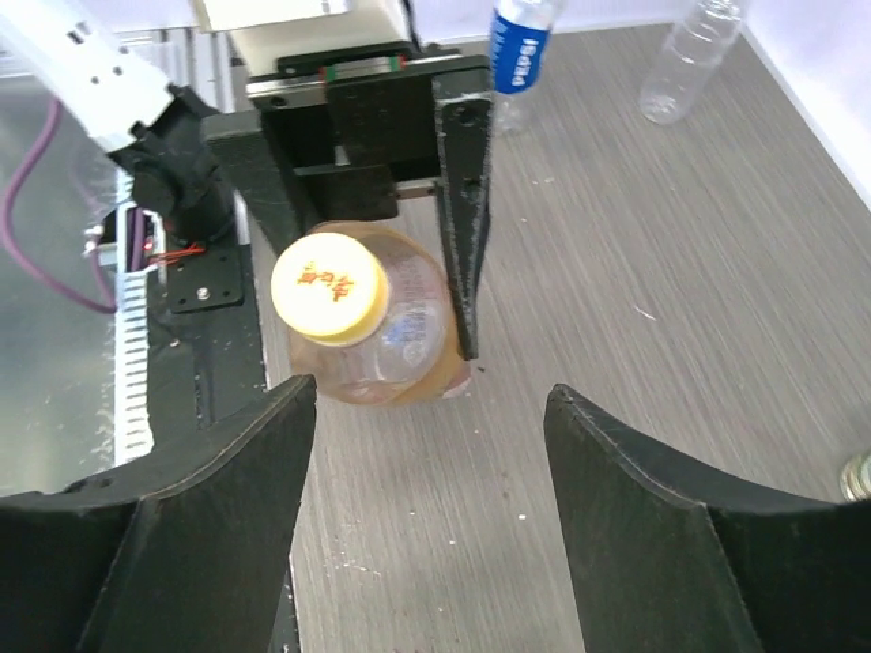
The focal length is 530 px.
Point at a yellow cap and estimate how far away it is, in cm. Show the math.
Position in the image: (331, 289)
Edge pixels: (289, 248), (372, 331)
Size in pixels = √((372 − 289)² + (331 − 248)²) = 117 px
Actual size ≈ 3.2 cm
Depth = focal length × actual size ÷ size in pixels = 530 × 3.2 ÷ 117 = 14.5 cm
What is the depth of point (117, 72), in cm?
38.2
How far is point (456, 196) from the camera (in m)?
0.214
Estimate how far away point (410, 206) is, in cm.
57.1
